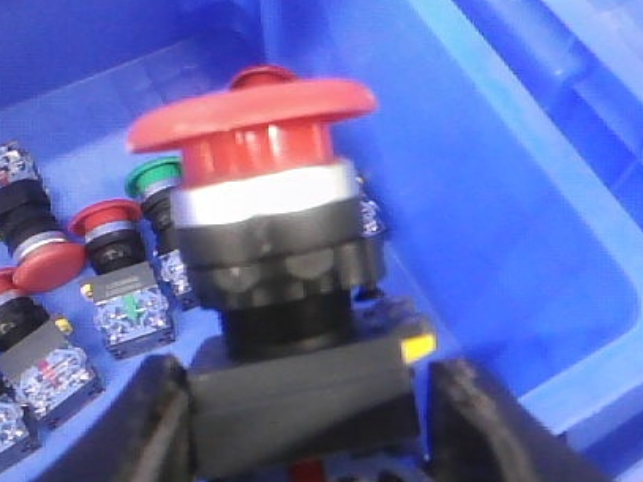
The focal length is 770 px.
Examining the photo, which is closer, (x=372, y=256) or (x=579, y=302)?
(x=372, y=256)

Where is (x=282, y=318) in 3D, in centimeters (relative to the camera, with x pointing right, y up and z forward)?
(-0.5, -1.1, 10.7)

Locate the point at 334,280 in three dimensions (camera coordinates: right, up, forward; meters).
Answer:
(0.002, -0.005, 0.106)

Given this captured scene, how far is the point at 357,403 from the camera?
10.4 cm

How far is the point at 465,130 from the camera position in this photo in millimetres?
311

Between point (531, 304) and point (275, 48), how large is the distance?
22.3 cm

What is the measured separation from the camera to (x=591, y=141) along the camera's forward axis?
1.095 feet

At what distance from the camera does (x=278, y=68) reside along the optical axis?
407 mm

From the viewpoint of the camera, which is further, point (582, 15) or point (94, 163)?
point (94, 163)

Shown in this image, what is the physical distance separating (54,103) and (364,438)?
40.9 cm

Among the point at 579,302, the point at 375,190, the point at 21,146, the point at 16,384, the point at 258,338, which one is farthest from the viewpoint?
the point at 21,146

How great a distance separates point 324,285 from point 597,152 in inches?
10.24

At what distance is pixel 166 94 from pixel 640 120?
281 mm

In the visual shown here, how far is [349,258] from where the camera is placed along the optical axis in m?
0.108

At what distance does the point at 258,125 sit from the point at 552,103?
10.17 inches

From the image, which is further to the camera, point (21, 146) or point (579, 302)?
point (21, 146)

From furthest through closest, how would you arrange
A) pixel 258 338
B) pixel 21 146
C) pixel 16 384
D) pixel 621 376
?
pixel 21 146 → pixel 16 384 → pixel 621 376 → pixel 258 338

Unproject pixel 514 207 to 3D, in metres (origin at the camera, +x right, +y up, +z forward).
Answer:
(0.075, 0.013, 0.304)

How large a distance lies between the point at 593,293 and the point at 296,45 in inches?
8.78

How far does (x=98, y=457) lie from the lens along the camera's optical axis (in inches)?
3.31

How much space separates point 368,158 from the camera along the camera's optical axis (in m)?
0.409

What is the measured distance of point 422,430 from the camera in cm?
10.9

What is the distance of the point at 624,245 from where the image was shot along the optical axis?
26.6 cm
